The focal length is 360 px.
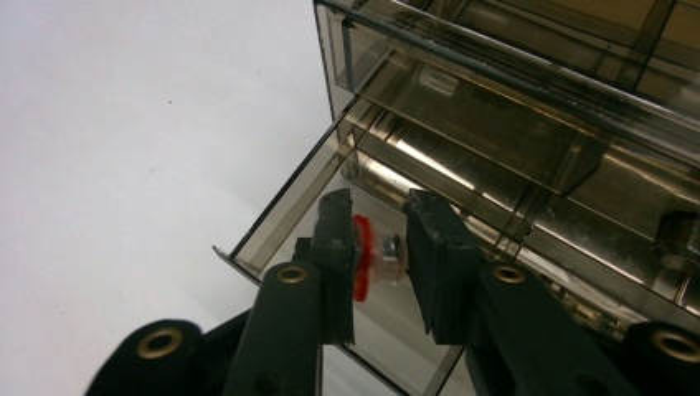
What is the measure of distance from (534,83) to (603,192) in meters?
0.035

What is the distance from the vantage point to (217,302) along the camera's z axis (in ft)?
0.543

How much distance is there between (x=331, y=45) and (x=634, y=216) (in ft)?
0.302

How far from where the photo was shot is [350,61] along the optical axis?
0.353ft

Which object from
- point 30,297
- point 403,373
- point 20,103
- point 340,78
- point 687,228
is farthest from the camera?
point 20,103

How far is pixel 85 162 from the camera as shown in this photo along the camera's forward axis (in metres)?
0.201

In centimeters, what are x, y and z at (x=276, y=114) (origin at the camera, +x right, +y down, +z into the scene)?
(-4.2, -4.9, 20.7)

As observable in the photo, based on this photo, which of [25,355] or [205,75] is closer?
[25,355]

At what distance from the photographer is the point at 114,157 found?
0.659 ft

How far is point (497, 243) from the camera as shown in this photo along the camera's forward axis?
0.168 meters

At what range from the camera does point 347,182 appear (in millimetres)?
187

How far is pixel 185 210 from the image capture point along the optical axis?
185 mm

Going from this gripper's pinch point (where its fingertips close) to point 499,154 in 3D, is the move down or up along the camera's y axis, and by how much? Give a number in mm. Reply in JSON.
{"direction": "up", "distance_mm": 21}

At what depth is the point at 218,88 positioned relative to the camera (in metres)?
0.217

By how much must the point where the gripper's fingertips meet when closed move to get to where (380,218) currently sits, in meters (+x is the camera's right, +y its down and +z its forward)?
(0.007, 0.002, 0.066)

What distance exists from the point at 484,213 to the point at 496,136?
0.263ft

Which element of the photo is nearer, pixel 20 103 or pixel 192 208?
pixel 192 208

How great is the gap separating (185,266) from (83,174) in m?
0.086

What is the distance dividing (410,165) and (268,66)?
4.36 inches

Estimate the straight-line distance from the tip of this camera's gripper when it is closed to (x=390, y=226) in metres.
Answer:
0.065

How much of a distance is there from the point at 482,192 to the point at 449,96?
90 mm

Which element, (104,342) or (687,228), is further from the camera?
(104,342)

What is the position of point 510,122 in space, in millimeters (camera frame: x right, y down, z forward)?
(43, -20, 93)

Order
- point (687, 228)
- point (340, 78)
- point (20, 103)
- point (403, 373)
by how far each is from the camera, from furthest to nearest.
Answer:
point (20, 103), point (403, 373), point (340, 78), point (687, 228)

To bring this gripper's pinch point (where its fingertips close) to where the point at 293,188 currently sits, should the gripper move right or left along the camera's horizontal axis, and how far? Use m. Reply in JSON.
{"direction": "left", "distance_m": 0.028}

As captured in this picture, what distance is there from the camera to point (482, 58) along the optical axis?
83 mm

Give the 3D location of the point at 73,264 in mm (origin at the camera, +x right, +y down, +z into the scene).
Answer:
(-137, 33, 177)
